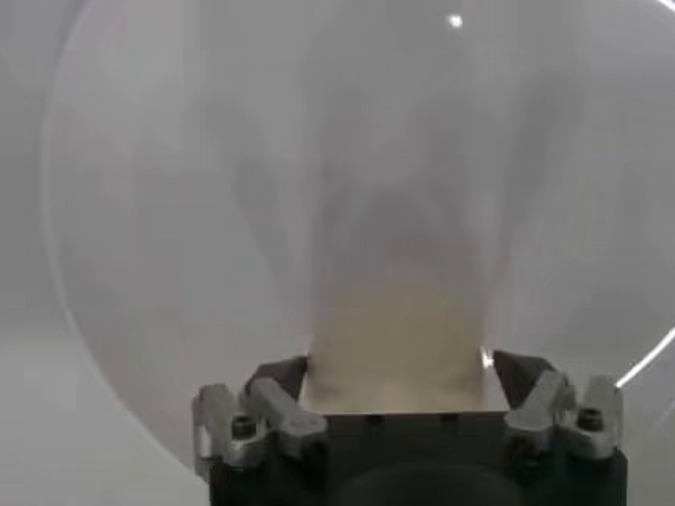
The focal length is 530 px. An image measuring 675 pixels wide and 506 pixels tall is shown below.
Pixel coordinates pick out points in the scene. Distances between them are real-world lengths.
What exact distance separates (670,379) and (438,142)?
16.2 cm

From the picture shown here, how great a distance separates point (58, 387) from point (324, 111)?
0.599ft

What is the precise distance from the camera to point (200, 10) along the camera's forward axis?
0.248 m

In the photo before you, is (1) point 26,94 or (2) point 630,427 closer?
(2) point 630,427

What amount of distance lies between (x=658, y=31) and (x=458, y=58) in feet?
0.316

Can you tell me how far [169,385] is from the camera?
25.3 cm

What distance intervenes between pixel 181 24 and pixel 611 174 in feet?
0.708

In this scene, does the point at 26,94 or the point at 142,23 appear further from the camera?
the point at 26,94

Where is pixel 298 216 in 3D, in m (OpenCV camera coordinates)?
(-0.018, -0.017, 0.256)

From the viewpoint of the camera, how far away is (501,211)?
0.253 m

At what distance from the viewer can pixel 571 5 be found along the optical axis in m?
0.247

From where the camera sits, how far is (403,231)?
255 millimetres

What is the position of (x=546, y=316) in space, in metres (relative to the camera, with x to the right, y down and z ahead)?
(0.102, 0.031, 0.251)

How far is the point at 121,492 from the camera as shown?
0.861ft

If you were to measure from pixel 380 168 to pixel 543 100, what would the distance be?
0.087 m

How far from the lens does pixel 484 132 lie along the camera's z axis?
25.4 centimetres

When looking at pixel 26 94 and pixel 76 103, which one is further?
pixel 26 94

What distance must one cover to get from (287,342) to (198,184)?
0.085 metres

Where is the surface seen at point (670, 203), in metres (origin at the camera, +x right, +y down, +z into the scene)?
(0.165, -0.024, 0.247)

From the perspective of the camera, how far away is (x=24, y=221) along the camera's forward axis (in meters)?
0.267

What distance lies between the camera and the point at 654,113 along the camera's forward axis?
0.245 meters
